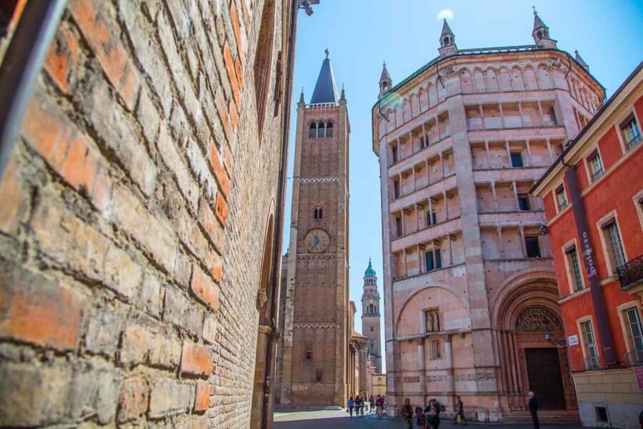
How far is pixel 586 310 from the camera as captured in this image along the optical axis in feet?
44.4

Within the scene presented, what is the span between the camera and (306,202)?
45531 millimetres

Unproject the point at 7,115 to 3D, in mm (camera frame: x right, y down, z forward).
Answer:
(-482, -152, 642)

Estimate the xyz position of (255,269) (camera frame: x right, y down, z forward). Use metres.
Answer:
(-1.29, 1.08, 8.18)

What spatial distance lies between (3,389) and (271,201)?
10.0 meters

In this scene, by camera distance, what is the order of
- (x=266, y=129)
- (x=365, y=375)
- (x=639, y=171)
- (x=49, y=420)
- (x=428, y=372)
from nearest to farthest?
(x=49, y=420), (x=266, y=129), (x=639, y=171), (x=428, y=372), (x=365, y=375)

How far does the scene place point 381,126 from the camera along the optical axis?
27.7m

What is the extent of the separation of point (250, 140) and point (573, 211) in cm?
1309

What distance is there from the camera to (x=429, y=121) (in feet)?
81.0

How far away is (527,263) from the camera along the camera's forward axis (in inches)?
758

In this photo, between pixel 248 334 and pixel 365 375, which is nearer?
pixel 248 334

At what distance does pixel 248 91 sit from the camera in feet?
15.9

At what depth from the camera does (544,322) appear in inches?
746

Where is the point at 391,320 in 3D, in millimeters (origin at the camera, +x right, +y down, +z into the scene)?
(3773, 5746, 22641)

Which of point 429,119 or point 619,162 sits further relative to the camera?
point 429,119

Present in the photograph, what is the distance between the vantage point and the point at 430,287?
21.3 m

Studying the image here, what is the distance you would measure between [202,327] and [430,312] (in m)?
20.7

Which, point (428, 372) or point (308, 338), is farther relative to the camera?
point (308, 338)

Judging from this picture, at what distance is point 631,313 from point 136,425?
13989mm

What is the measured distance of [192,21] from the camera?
5.34ft

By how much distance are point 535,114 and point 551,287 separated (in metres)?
9.60

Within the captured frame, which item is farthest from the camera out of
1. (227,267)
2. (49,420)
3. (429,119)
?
(429,119)

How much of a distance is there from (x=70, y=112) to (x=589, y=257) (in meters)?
15.4
